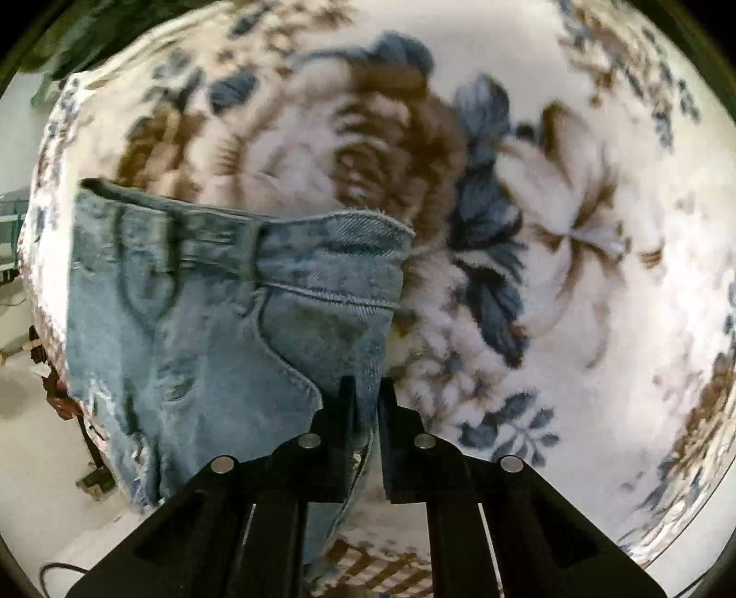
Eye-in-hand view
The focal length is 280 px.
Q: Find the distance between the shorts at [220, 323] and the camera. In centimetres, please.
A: 15.5 cm from the camera.
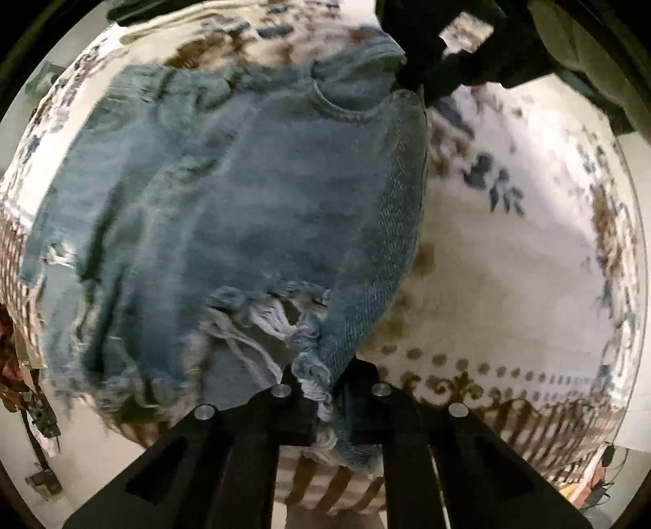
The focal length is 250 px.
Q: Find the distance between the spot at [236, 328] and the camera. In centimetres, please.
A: 15.2 cm from the camera.
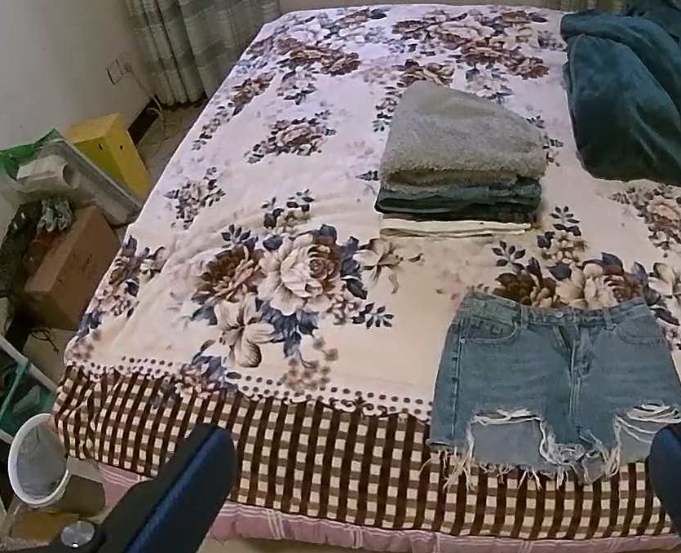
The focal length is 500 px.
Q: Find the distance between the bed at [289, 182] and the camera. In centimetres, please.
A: 103.8 cm from the camera.
